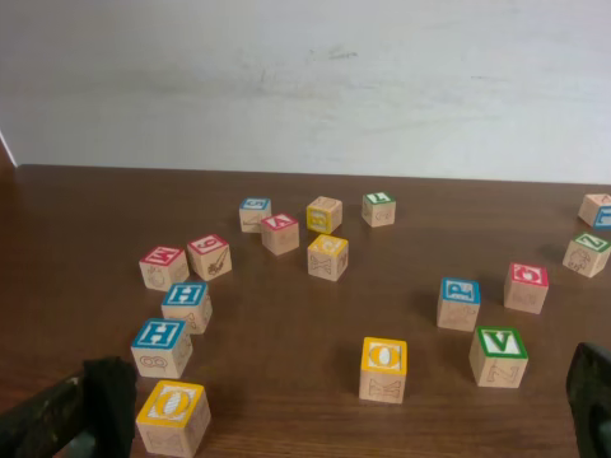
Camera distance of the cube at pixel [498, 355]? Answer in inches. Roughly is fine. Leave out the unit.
11
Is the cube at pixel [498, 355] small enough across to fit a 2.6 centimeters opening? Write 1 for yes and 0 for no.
0
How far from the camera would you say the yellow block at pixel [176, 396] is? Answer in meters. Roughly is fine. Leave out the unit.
0.26
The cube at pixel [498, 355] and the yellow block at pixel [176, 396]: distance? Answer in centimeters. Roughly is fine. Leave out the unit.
22
